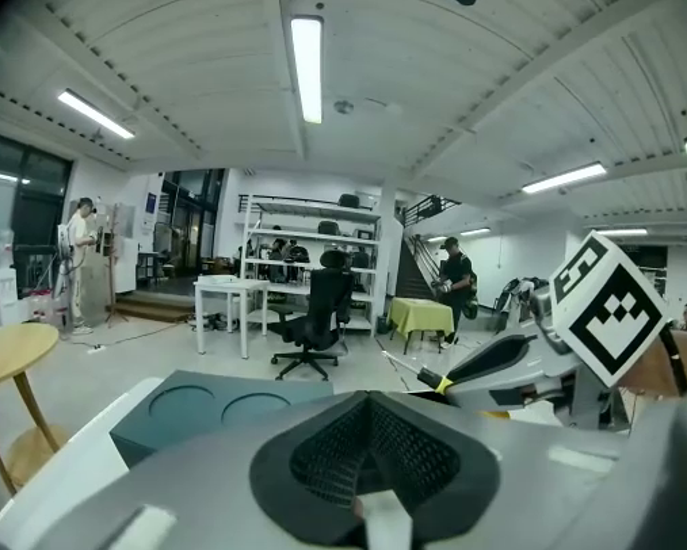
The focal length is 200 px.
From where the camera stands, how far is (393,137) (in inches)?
99.45

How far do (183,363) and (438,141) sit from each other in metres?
3.94

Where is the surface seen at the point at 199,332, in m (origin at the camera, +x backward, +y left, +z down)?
(-1.892, 1.505, 0.561)

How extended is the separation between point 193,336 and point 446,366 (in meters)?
3.17

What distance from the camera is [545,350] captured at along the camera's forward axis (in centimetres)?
10.6

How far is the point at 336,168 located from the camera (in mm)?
3359

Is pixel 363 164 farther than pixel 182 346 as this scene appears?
Yes

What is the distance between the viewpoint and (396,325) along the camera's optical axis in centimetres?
273.9

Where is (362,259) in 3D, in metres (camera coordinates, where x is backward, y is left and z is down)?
(-3.035, -0.277, -0.235)

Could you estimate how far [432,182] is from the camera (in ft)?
11.15

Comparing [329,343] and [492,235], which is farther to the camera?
[492,235]

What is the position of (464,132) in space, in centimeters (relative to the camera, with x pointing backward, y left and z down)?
(-177.0, -124.0, -159.1)

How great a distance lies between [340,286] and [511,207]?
4.11 m

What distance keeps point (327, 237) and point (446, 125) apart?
78.49 inches

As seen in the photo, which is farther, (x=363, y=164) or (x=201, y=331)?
(x=363, y=164)

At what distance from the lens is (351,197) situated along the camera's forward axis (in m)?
2.93

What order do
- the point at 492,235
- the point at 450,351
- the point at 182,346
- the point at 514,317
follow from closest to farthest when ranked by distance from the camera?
the point at 182,346, the point at 450,351, the point at 514,317, the point at 492,235

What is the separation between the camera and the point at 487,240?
4801 mm

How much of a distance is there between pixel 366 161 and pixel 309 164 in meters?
0.96

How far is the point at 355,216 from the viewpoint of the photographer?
9.937ft

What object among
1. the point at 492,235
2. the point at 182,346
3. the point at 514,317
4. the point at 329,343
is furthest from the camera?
the point at 492,235

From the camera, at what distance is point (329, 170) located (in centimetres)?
335.3

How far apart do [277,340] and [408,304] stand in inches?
68.12
